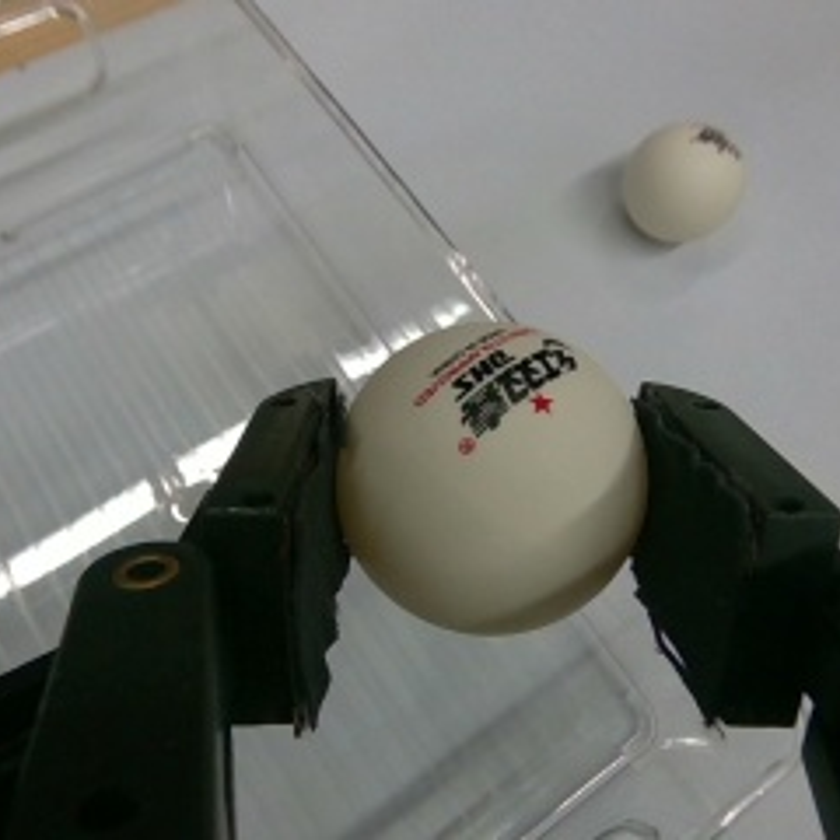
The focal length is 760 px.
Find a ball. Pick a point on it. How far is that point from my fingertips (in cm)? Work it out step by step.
Where the fingertips would meet: pixel (485, 464), depth ≈ 11.2 cm
Ball: pixel (687, 169), depth ≈ 24.2 cm
Ahead = object depth - fingertip depth = 24.2 - 11.2 = 13.0 cm
Right of the fingertips ≈ 7.7 cm
Down from the fingertips ≈ -8.7 cm
Distance = √(ahead² + right² + down²) = √(13.0² + 7.7² + (-8.7)²) = 17.4 cm
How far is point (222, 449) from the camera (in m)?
0.234
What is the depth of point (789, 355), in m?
0.263
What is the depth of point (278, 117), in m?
0.278
